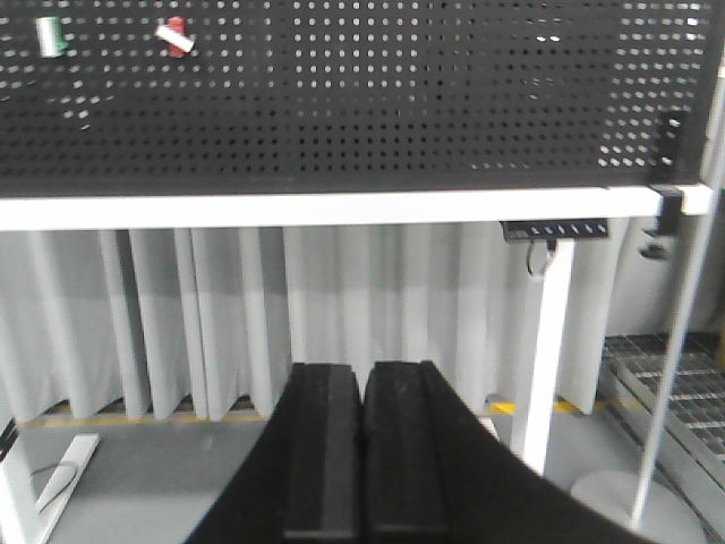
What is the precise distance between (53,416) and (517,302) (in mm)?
1315

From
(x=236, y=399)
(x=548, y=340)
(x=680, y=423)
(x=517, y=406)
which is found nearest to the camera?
(x=548, y=340)

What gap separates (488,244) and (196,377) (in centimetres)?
84.4

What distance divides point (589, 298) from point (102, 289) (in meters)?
1.261

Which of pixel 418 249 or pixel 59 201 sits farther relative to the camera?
pixel 418 249

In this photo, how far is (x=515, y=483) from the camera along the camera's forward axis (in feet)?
0.241

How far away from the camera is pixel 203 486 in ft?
4.480

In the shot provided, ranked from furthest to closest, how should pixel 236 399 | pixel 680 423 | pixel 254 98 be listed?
1. pixel 236 399
2. pixel 680 423
3. pixel 254 98

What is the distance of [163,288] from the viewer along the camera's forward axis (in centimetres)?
143.9

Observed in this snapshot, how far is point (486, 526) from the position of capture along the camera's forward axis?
0.214 ft

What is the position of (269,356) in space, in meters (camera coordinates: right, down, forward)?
(-0.253, 0.277, 1.528)

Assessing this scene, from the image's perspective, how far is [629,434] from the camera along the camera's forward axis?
1.540 meters

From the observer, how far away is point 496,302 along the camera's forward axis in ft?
4.967

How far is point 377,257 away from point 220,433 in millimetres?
645

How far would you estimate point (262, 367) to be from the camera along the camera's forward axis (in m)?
1.519

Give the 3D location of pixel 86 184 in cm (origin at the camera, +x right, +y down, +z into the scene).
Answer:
(-31.6, -8.0, 65.2)

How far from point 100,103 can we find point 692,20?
66.8 centimetres

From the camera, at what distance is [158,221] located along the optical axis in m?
0.649

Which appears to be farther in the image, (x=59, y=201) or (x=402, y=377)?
(x=59, y=201)

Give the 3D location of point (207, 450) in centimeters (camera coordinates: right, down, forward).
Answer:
(-40.3, 51.1, 147.7)

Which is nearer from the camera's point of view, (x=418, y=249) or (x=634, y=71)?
(x=634, y=71)

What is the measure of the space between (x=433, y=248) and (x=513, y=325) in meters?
0.330

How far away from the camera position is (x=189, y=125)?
637 millimetres
